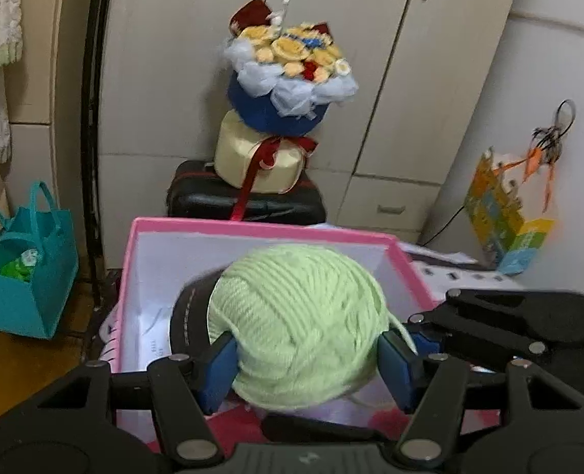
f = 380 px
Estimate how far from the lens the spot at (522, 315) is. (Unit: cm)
Around 14.8cm.
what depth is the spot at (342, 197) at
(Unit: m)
Maybe 1.155m.
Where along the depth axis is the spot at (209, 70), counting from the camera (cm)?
Estimated at 82.8cm.
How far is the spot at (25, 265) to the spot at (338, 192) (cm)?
Straight line: 89.1cm.
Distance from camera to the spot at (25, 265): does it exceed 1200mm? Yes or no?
no
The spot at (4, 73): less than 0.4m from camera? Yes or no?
no
